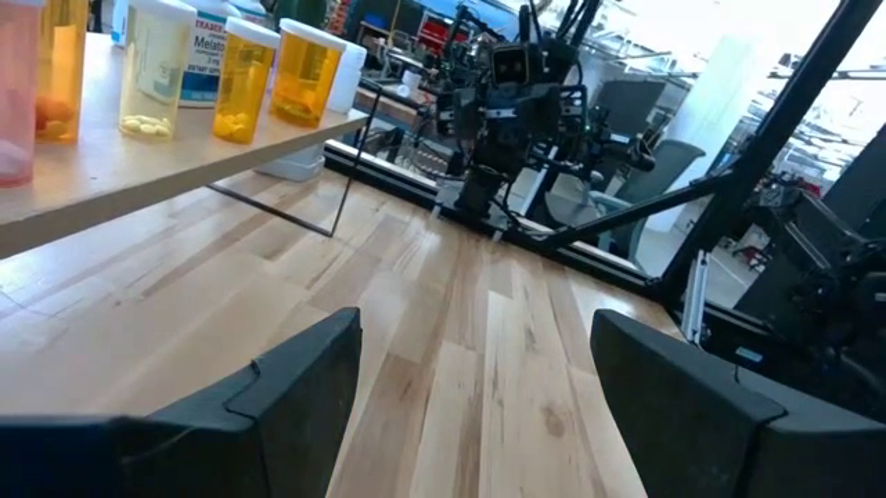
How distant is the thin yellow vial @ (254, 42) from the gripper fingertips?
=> The thin yellow vial @ (254, 42) is located 8.0 inches from the end effector's fingertips.
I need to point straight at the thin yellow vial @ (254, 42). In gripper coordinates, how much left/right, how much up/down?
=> To center the thin yellow vial @ (254, 42) on the tool axis, the gripper moves 4.3 inches to the left and 3.1 inches up.
